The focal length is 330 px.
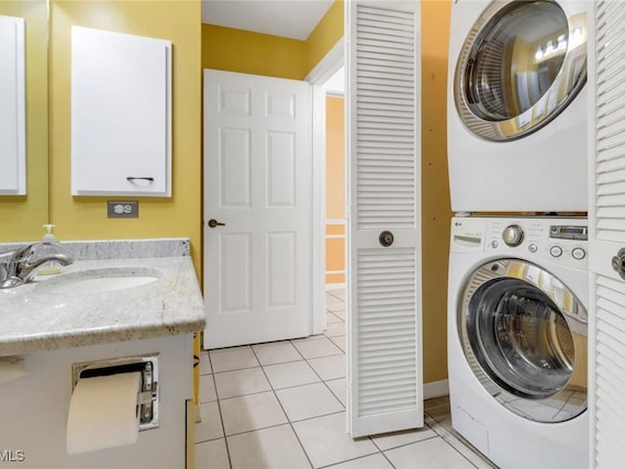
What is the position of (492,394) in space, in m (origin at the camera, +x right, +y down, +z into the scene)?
(0.65, 0.58, 1.20)

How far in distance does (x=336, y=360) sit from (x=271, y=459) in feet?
3.23

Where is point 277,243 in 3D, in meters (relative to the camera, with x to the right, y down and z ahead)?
(-0.27, 0.07, 2.51)

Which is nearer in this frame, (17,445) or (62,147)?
(17,445)

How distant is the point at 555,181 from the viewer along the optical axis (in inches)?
39.5

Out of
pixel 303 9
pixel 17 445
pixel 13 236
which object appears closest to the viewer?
pixel 17 445

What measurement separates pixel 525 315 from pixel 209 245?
1899mm

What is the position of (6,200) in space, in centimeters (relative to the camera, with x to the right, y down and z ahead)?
(-102, -11, 104)

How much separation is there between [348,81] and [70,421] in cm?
141

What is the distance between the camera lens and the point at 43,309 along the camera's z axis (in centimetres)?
68

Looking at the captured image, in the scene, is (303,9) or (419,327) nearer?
(419,327)

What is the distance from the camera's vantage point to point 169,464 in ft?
2.35

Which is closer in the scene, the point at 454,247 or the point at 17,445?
the point at 17,445

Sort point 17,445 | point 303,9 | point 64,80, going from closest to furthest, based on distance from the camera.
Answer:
point 17,445
point 64,80
point 303,9

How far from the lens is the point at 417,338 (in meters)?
1.49

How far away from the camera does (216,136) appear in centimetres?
232

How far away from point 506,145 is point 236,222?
5.80ft

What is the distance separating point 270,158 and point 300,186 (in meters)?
0.31

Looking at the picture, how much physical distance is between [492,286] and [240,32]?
8.04 ft

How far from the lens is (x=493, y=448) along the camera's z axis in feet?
4.04

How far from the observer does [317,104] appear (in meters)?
2.59

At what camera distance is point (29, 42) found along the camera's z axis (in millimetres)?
1111

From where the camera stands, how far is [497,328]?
4.12 ft
